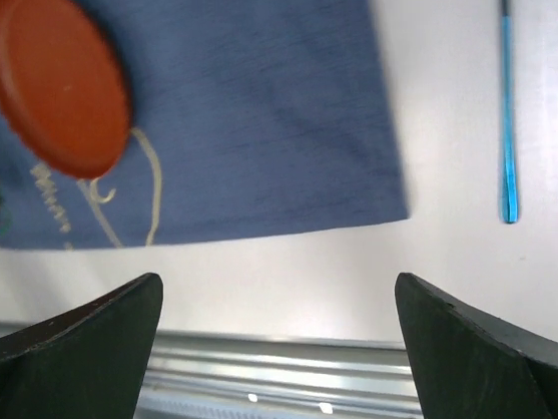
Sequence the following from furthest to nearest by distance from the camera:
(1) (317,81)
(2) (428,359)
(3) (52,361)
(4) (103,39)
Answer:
1. (4) (103,39)
2. (1) (317,81)
3. (2) (428,359)
4. (3) (52,361)

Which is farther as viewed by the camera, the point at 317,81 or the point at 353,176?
the point at 353,176

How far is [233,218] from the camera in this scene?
36.6 centimetres

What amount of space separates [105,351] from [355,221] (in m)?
0.244

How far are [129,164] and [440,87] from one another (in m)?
0.286

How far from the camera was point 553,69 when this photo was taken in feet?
0.753

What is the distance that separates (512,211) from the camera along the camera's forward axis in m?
0.272

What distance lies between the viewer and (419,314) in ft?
0.402

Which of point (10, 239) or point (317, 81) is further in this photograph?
point (10, 239)

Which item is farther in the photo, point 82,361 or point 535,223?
point 535,223

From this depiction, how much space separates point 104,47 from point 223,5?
4.46 inches

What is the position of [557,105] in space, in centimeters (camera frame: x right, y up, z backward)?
(17.0, 6.3, -23.6)

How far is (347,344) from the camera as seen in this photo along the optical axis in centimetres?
38.8

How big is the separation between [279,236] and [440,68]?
18.8 centimetres

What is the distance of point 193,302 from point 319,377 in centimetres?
16.3

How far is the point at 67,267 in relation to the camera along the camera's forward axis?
1.677ft

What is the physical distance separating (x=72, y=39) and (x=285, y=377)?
39.8cm

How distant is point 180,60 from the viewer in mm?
317

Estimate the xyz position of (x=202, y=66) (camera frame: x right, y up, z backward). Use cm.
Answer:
(-5.9, 11.1, -31.2)

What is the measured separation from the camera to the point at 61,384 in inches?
3.19

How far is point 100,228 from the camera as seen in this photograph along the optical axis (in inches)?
17.55

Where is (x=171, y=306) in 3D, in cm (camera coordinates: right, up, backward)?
(-12.8, -11.5, -46.5)

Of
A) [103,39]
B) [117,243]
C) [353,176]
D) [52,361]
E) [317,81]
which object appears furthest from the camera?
[117,243]
